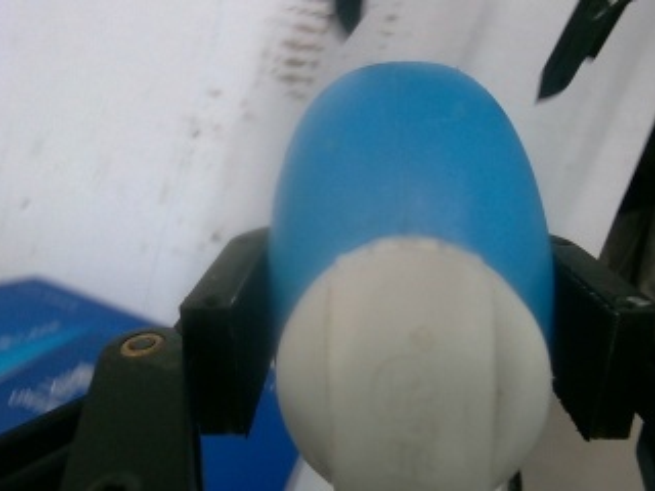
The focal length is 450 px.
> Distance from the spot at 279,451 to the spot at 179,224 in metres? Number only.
0.177
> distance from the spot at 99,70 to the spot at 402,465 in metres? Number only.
0.362
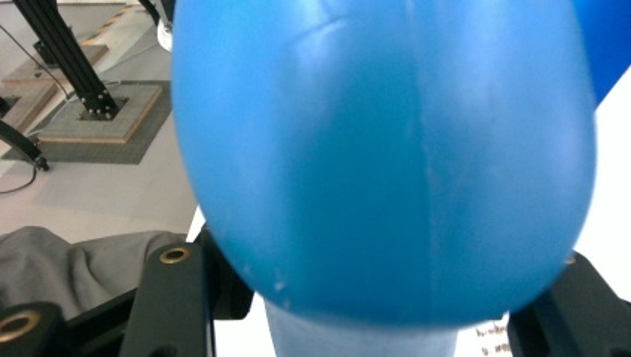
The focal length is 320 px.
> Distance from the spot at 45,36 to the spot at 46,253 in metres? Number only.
1.266
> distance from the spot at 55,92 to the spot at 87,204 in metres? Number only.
0.885
